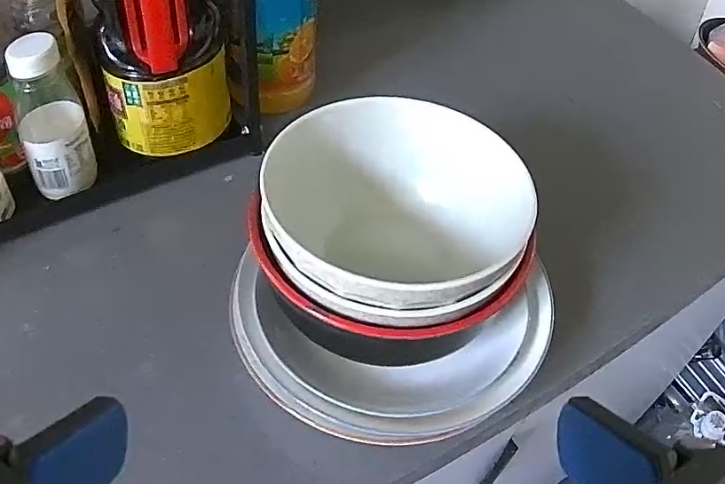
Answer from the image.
> the larger white bowl at pixel [397, 203] how wide
(a) 28 centimetres (b) 50 centimetres (c) 15 centimetres
c
> From the red-rimmed bowl at pixel [353, 340], how far is the white plate at pixel [264, 364]?
(a) 8 centimetres (b) 5 centimetres
a
> Which one's further back, the larger white bowl at pixel [397, 203] or the red-rimmed bowl at pixel [353, 340]?
(a) the red-rimmed bowl (b) the larger white bowl
b
> What's the range from the camera to the white plate at pixel [264, 364]?
(a) 76 centimetres (b) 11 centimetres (c) 21 centimetres (d) 39 centimetres
d
